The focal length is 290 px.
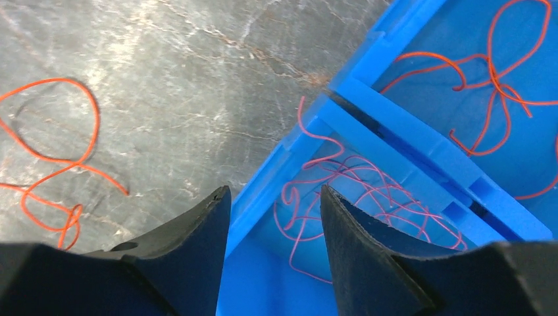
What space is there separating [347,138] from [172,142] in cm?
14.7

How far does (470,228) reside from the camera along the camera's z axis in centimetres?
13.3

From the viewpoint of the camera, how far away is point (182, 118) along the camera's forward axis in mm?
225

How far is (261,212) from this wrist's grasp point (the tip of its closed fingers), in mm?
48

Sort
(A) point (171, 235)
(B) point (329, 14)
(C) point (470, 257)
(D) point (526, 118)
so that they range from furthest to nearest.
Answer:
(D) point (526, 118)
(B) point (329, 14)
(A) point (171, 235)
(C) point (470, 257)

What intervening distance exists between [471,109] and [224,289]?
0.233 meters

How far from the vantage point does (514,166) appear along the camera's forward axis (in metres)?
0.241

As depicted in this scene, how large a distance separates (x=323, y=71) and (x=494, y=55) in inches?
5.00

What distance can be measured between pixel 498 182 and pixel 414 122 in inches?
7.08

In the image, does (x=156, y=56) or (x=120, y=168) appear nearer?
(x=156, y=56)

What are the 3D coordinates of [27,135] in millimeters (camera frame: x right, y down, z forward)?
(-201, -19, 226)

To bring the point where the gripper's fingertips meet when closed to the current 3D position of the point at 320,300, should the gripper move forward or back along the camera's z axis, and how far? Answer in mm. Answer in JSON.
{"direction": "back", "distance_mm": 60}

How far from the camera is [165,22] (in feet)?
0.660

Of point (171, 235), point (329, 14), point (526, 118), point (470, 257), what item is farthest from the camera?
point (526, 118)

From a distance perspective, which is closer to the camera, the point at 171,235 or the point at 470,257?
the point at 470,257

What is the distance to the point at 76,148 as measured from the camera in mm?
231

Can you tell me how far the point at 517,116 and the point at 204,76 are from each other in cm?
24.9

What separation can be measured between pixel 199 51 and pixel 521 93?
9.80 inches

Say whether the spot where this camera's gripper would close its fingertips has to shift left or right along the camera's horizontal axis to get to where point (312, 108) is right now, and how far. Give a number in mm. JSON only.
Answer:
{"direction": "right", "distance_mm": 25}

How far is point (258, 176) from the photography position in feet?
0.678

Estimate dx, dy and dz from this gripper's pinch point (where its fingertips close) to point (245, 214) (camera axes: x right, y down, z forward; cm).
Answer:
(-2.0, 2.0, 4.1)

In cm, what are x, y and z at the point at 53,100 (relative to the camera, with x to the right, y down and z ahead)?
(-17.3, -4.5, 21.7)

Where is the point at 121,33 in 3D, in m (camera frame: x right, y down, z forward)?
(-0.112, -0.089, 0.203)

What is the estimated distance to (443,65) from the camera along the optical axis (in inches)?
8.35

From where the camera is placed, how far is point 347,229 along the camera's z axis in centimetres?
8.9

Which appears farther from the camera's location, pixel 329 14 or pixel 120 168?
pixel 120 168

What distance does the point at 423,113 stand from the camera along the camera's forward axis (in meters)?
0.225
